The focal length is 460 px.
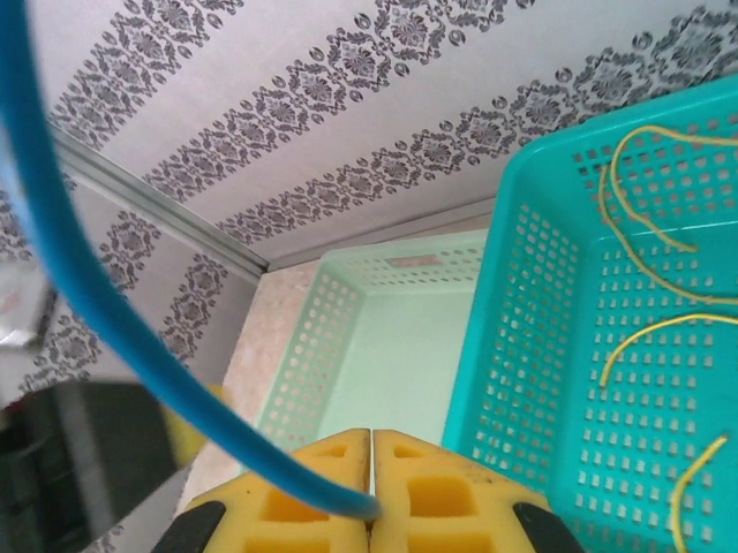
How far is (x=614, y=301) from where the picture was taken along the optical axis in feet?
1.192

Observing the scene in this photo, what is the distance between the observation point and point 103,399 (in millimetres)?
173

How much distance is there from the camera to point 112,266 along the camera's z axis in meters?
0.677

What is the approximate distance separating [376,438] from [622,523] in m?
0.289

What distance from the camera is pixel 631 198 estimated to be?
0.352 metres

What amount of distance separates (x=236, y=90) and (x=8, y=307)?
13.96 inches

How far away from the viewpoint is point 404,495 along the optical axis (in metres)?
0.067

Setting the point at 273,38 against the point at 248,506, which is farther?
the point at 273,38

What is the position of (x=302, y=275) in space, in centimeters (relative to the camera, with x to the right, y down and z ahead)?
(-10.3, -0.8, 70.3)

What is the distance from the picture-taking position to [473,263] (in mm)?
409

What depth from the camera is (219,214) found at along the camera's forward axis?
0.733m

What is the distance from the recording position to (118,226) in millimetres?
691

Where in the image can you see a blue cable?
(69, 265)

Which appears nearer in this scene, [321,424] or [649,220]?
[649,220]

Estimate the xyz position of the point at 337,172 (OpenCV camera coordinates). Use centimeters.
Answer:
(-4.0, -13.8, 57.3)

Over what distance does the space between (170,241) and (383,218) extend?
1.202 ft

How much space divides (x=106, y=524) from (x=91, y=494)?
0.040ft

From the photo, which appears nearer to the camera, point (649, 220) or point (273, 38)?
point (649, 220)
